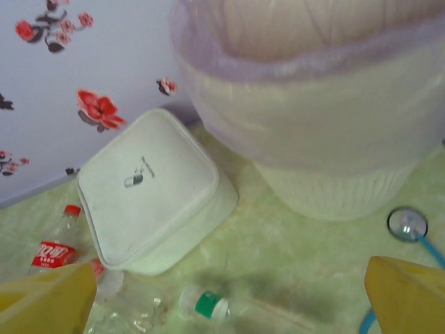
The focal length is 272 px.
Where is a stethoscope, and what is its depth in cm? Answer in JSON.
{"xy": [407, 224], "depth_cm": 35.8}
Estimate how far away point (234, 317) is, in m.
0.384
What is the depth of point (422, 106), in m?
0.143
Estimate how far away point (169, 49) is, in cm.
49.2
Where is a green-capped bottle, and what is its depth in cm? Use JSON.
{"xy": [209, 304], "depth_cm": 36.0}
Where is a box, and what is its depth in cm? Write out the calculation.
Pixel: (149, 195)
Edge pixels: (94, 244), (204, 150)
Size in the image = √((204 − 94)² + (244 − 150)²) = 145 px
Real size ≈ 22.9 cm
Depth = focal length × real size / size in the image = 272 × 22.9 / 145 = 43.0 cm
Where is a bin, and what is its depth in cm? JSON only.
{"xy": [313, 139], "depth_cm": 17.0}
